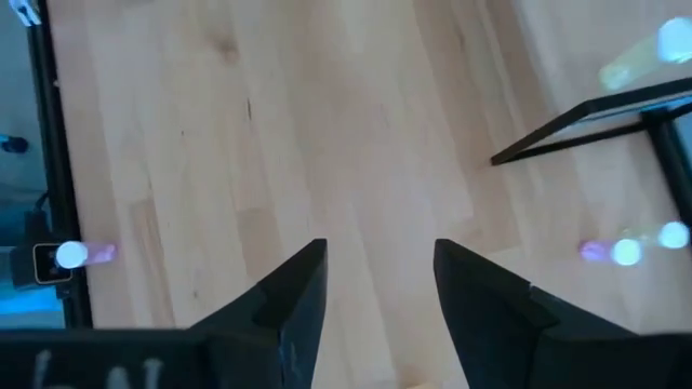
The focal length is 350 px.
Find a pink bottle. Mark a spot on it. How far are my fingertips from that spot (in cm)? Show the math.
Where the fingertips would meet: pixel (379, 251), depth ≈ 10.9 cm
Pink bottle: pixel (78, 254), depth ≈ 35.8 cm
Ahead = object depth - fingertip depth = 35.8 - 10.9 = 24.9 cm
Right of the fingertips ≈ -28.7 cm
Down from the fingertips ≈ 4.6 cm
Total distance = sqrt(ahead^2 + right^2 + down^2) = sqrt(24.9^2 + (-28.7)^2 + 4.6^2) = 38.3 cm
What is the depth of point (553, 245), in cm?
42.3
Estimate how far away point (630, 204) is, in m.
0.429
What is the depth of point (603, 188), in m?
0.432
